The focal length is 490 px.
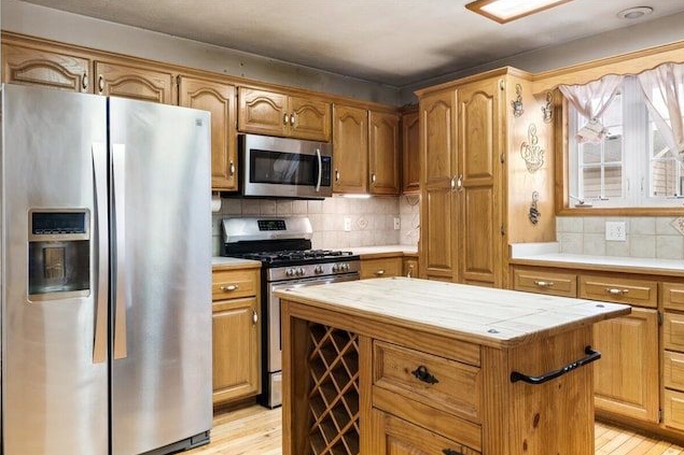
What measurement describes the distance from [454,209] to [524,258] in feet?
2.15

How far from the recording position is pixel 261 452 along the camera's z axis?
8.40ft

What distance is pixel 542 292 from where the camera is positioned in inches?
123

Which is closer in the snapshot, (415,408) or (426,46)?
(415,408)

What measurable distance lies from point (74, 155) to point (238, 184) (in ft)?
4.23

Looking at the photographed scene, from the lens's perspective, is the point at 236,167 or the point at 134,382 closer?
the point at 134,382

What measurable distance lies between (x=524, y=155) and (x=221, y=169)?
6.88ft

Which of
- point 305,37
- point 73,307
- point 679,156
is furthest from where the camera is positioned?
point 305,37

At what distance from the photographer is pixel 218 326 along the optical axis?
2968 millimetres

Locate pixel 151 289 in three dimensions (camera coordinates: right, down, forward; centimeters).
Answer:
(-95, 31, 245)

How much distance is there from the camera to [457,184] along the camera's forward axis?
362cm

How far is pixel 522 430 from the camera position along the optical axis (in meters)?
1.32

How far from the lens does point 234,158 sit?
337cm

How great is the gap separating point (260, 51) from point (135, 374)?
8.22 feet

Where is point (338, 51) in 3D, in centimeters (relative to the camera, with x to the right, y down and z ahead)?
(-2, -136, 376)

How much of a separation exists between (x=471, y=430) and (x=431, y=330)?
0.29m

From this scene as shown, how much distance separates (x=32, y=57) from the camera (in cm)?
263

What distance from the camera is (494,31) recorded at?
133 inches

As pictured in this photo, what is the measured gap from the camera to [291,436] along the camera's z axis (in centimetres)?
196

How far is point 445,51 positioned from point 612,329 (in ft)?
7.58

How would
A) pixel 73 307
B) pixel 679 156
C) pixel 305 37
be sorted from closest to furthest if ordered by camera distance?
pixel 73 307, pixel 679 156, pixel 305 37

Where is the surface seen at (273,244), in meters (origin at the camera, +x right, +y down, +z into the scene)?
(-0.54, 0.13, 3.80)

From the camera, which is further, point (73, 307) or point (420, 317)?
point (73, 307)
